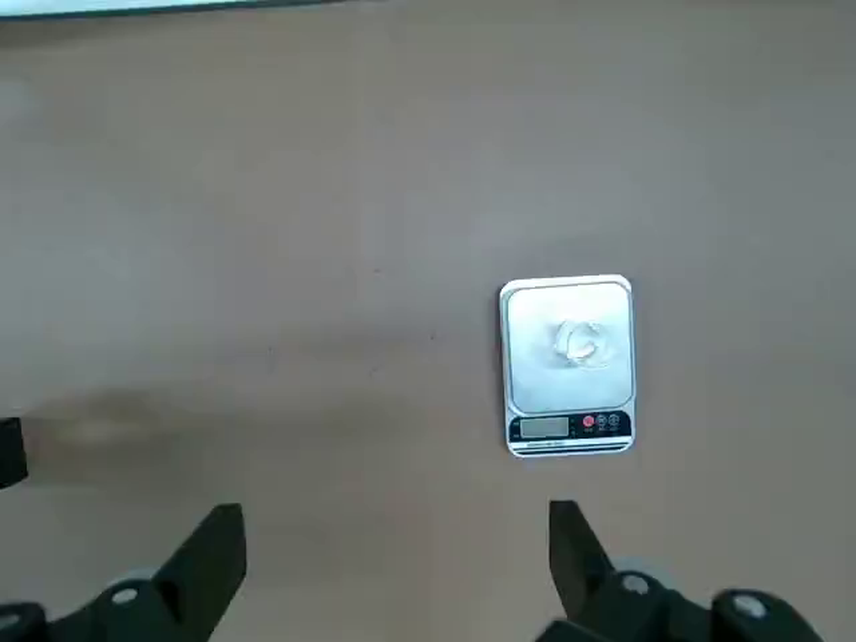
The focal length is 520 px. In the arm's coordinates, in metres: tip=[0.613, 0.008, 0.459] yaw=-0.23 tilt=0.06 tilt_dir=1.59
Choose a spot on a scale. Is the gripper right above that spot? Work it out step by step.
Scale: pixel (569, 364)
Spot straight below the gripper: (429, 346)
Gap right in the picture: about 0.154 m
Gap up in the picture: about -0.017 m
Picture right, in the arm's axes = (cos(yaw), sin(yaw)) = (cos(-0.23), sin(-0.23)) = (0.974, -0.228)
Picture up, in the arm's axes = (-sin(yaw), cos(yaw)) = (0.228, 0.974)
Move = gap right * picture right + gap up * picture up = 0.154 * (0.974, -0.228) + (-0.017) * (0.228, 0.974) = (0.146, -0.052) m
Target = tip + move = (0.613, 0.008) + (0.146, -0.052) = (0.759, -0.044) m
Distance to move = sqrt(0.146^2 + (-0.052)^2) = 0.155 m
Lined up (within 0.02 m)? 0.155 >= 0.02, so no
